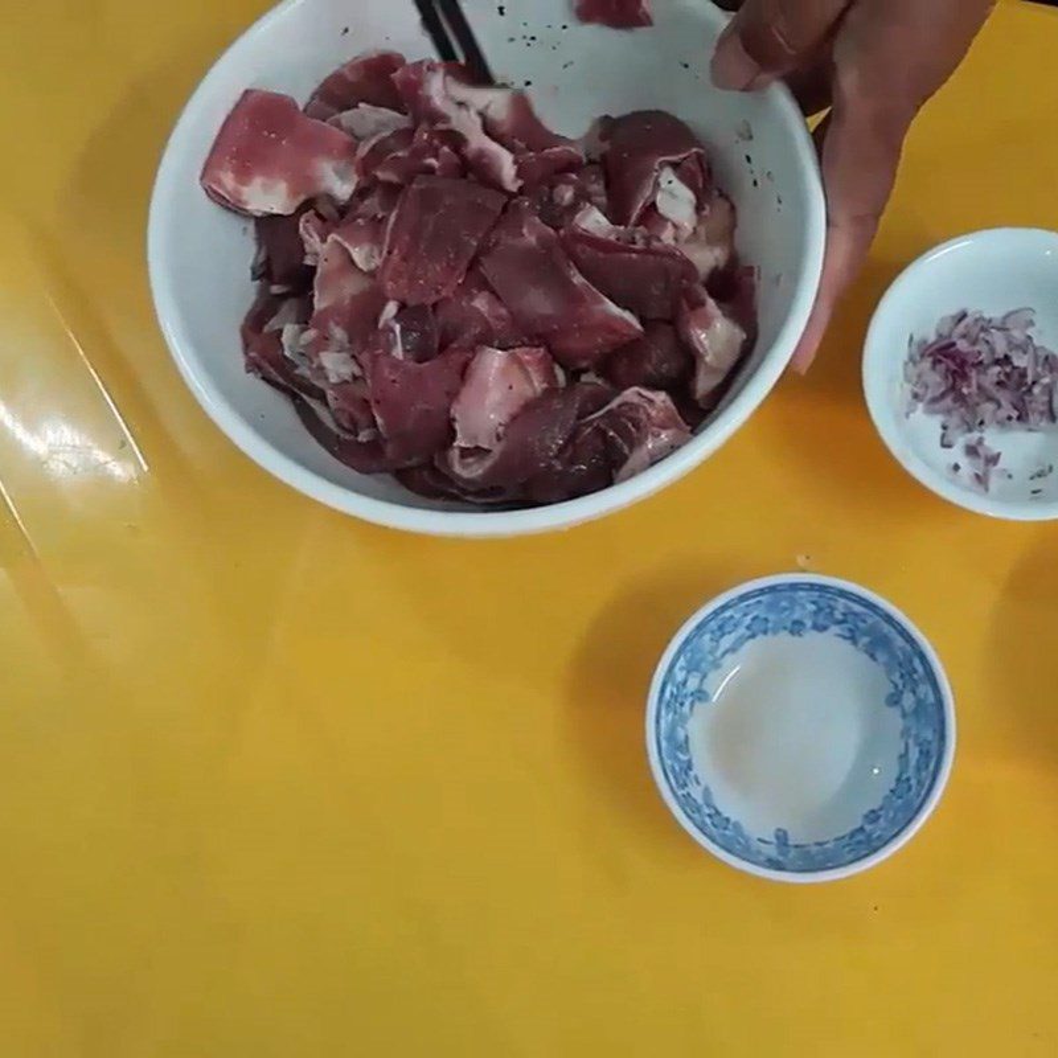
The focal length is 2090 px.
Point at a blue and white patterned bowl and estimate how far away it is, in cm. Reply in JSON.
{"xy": [800, 728], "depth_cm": 67.5}
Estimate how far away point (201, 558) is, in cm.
69.8
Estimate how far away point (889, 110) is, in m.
0.62
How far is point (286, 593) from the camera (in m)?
0.69
